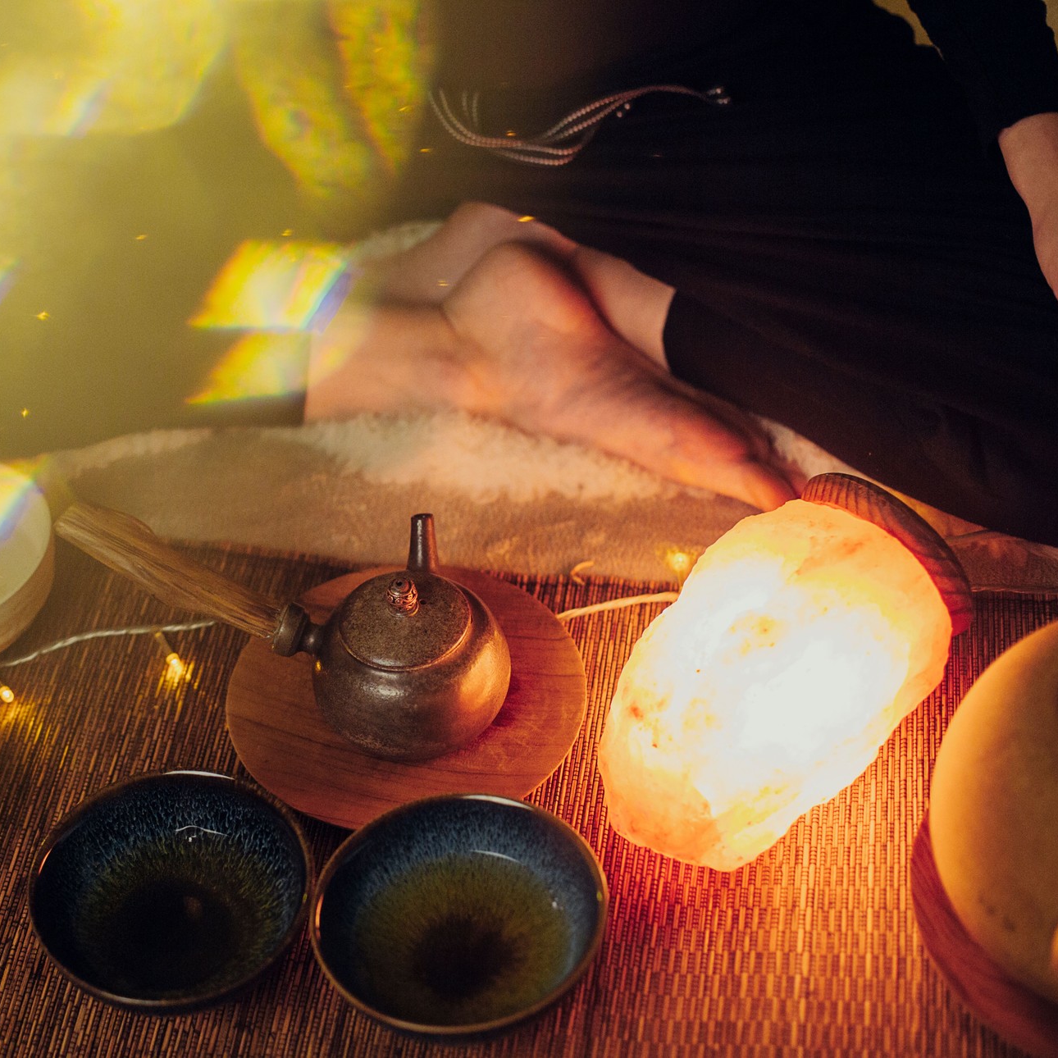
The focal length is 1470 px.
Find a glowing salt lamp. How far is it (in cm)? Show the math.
Location: (778, 672)
Edge pixels: (630, 840), (916, 515)
Apparent size = sqrt((916 - 630)**2 + (840 - 515)**2) = 433 px
Actual size ~ 15.8 cm
Depth = focal length * actual size / apparent size = 1470 * 15.8 / 433 = 53.6 cm
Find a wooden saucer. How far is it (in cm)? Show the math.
Location: (387, 784)
Edge pixels: (233, 744), (586, 690)
Apparent size = sqrt((586 - 233)**2 + (744 - 690)**2) = 357 px
Actual size ~ 15.1 cm
Depth = focal length * actual size / apparent size = 1470 * 15.1 / 357 = 62.2 cm
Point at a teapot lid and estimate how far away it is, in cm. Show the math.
Location: (404, 619)
Edge pixels: (337, 627), (472, 609)
Apparent size = sqrt((472 - 337)**2 + (627 - 609)**2) = 136 px
Actual size ~ 5.4 cm
Depth = focal length * actual size / apparent size = 1470 * 5.4 / 136 = 58.4 cm
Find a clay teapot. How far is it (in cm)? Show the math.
Location: (364, 647)
Edge pixels: (58, 525), (503, 698)
Apparent size = sqrt((503 - 58)**2 + (698 - 525)**2) = 477 px
Actual size ~ 19.1 cm
Depth = focal length * actual size / apparent size = 1470 * 19.1 / 477 = 58.9 cm
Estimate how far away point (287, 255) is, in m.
0.855
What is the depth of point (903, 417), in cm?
69.2
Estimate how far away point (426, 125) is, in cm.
78.9
